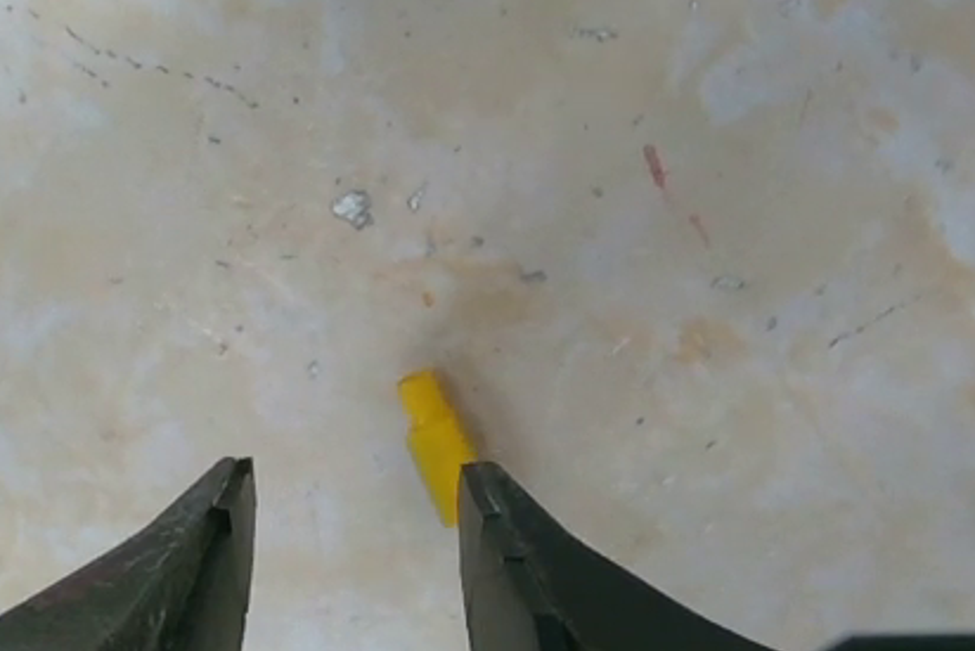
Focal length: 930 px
Q: Please estimate how far the yellow cap lies ahead of the gripper tips along its pointing axis. In meters, please. Return JSON.
A: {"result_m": 0.038}
Q: How far sideways must you move the gripper to be aligned with the yellow cap (meters)? Return JSON. Use signs: + is left.
A: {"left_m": -0.016}
